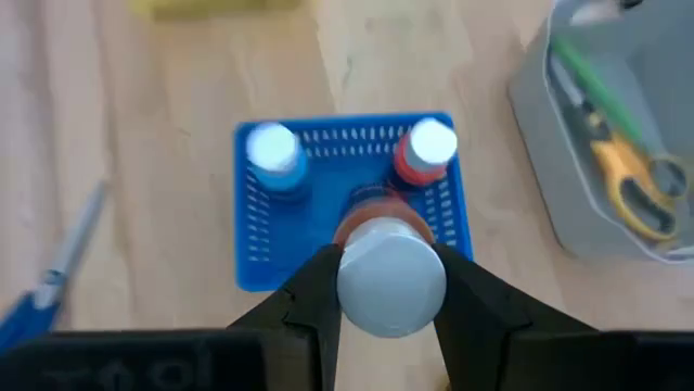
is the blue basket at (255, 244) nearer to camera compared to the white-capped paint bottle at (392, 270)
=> No
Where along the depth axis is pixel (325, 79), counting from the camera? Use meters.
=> Close to 0.323 meters.
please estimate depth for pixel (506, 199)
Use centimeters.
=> About 30.0 centimeters from the camera.
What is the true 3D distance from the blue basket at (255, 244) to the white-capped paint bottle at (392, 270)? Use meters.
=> Close to 0.191 meters.
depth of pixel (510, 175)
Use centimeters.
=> It's 30.6 centimeters away.
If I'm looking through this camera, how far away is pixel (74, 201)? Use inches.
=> Pixel (74, 201) sits about 11.4 inches away.
